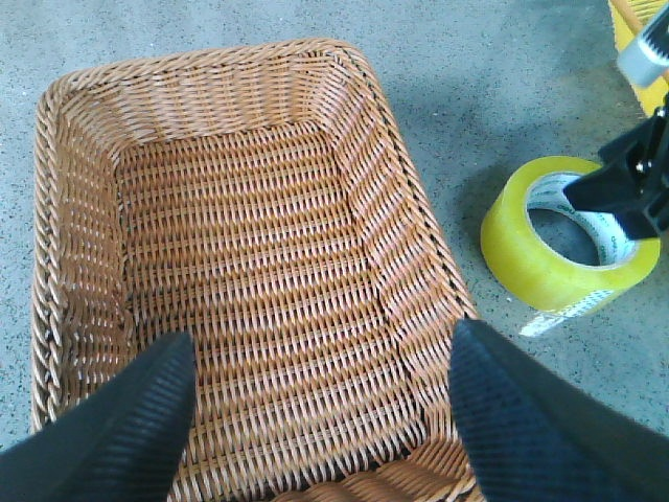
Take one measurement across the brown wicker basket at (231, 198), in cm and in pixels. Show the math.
Actual size ≈ 24.7 cm
Edges: (36, 274), (456, 269)
Apparent size = √((456 − 36)² + (274 − 269)²) = 420 px
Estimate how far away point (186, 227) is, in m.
0.381
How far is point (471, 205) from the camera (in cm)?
42.3
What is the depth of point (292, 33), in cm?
52.0
